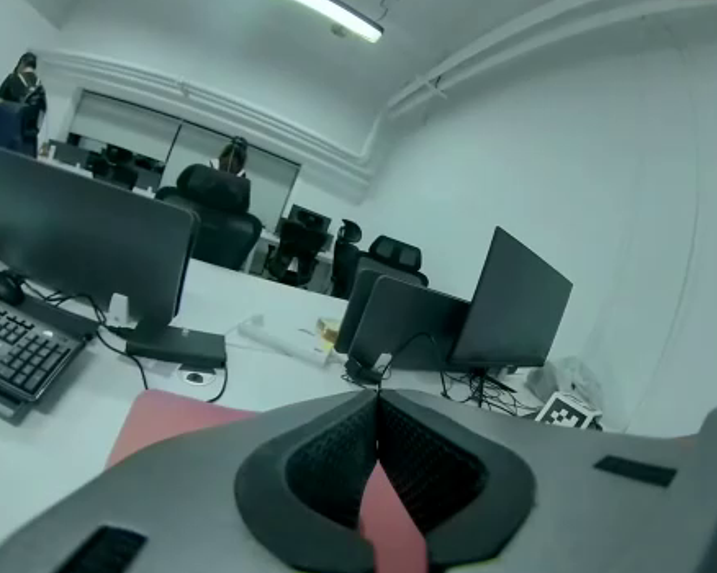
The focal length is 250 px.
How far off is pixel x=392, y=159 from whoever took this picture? I'd estimate 3019 millimetres.
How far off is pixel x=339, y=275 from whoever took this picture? I'd estimate 1999 millimetres.
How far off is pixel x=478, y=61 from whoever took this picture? I'd estimate 1479 millimetres.
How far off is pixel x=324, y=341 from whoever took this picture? I'd estimate 651 millimetres.
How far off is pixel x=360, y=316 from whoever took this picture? I'd estimate 616 millimetres.
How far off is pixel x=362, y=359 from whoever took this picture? I'd estimate 620 millimetres.
